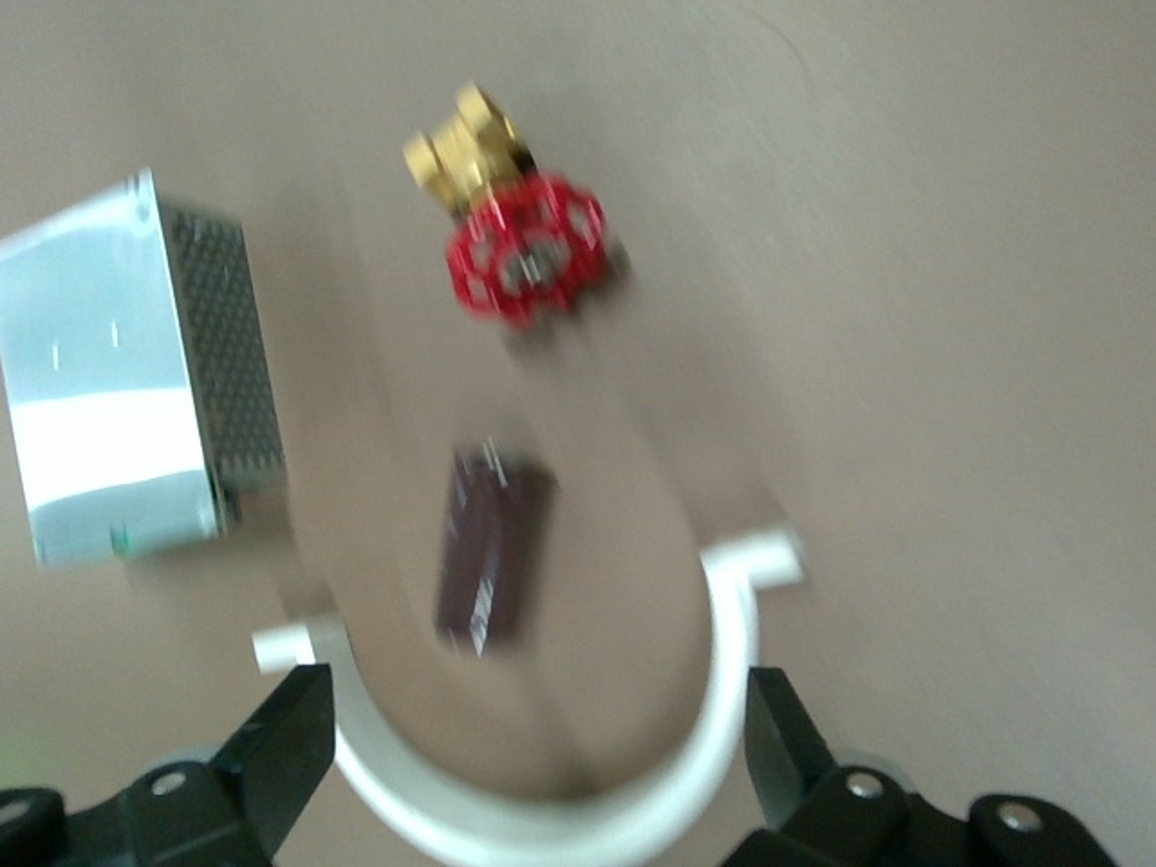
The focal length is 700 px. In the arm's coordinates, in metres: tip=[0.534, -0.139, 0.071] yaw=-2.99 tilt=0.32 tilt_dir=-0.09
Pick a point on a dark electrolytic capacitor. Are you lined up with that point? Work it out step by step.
Dark electrolytic capacitor: at (499, 488)
Spot straight below the gripper: (623, 621)
Offset right in the picture ≈ -0.035 m
Offset up in the picture ≈ 0.047 m
Picture right, in the arm's axes = (cos(yaw), sin(yaw)) = (cos(-2.99), sin(-2.99)) = (-0.989, -0.151)
Picture up, in the arm's axes = (-sin(yaw), cos(yaw)) = (0.151, -0.989)
Move = offset right × picture right + offset up × picture up = -0.035 × (-0.989, -0.151) + 0.047 × (0.151, -0.989) = (0.042, -0.041) m
Goal = tip + move = (0.534, -0.139) + (0.042, -0.041) = (0.576, -0.180) m
Distance to move = √(0.042² + (-0.041)²) = 0.059 m
Lined up (within 0.02 m)? 0.059 ≥ 0.02, so no
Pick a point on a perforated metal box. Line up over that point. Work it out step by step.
Perforated metal box: at (138, 389)
Spot straight below the gripper: (623, 621)
Offset right in the picture ≈ -0.172 m
Offset up in the picture ≈ 0.083 m
Picture right, in the arm's axes = (cos(yaw), sin(yaw)) = (cos(-2.99), sin(-2.99)) = (-0.989, -0.151)
Picture up, in the arm's axes = (-sin(yaw), cos(yaw)) = (0.151, -0.989)
Move = offset right × picture right + offset up × picture up = -0.172 × (-0.989, -0.151) + 0.083 × (0.151, -0.989) = (0.183, -0.056) m
Goal = tip + move = (0.534, -0.139) + (0.183, -0.056) = (0.717, -0.195) m
Distance to move = √(0.183² + (-0.056)²) = 0.191 m
Lined up already (within 0.02 m)? 0.191 ≥ 0.02, so no
